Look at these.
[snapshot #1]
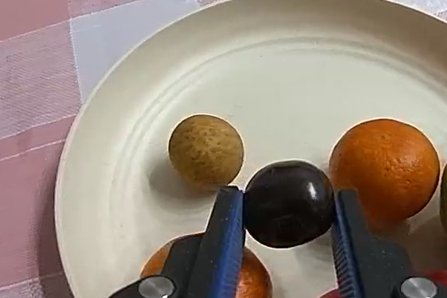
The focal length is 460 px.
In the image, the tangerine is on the right.
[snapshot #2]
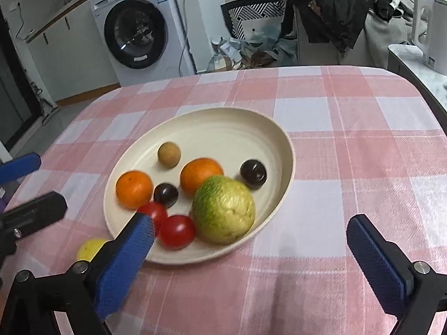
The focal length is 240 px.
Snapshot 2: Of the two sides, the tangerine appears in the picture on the left.
